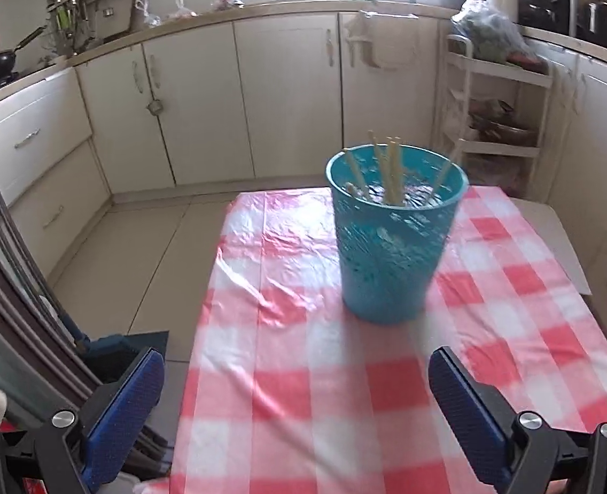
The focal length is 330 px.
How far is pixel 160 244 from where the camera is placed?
117.5cm

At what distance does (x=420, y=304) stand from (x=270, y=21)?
1.066 meters

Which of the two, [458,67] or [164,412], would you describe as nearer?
[164,412]

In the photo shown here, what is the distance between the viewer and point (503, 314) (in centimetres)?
33.2

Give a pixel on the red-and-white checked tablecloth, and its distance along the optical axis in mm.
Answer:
[323, 418], 262 mm

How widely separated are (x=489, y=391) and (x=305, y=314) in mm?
287

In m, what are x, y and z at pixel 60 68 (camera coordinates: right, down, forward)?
(-0.963, -0.729, 0.900)

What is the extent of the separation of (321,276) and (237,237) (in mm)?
142

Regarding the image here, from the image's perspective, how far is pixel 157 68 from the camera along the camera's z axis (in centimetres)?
102.7

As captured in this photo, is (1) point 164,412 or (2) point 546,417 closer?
(2) point 546,417

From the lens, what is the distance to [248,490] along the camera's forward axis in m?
0.207

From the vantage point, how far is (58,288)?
1.010 metres

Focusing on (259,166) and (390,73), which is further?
(259,166)

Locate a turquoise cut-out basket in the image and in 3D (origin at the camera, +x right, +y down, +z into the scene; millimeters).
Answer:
[395, 252], at (76, 5, 266)

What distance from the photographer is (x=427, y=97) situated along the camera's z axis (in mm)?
1087

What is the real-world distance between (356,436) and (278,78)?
3.750 feet

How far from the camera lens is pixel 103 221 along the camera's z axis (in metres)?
1.336

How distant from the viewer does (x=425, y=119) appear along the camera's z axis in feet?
3.752

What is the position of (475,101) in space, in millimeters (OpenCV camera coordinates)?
(635, -537, 1009)
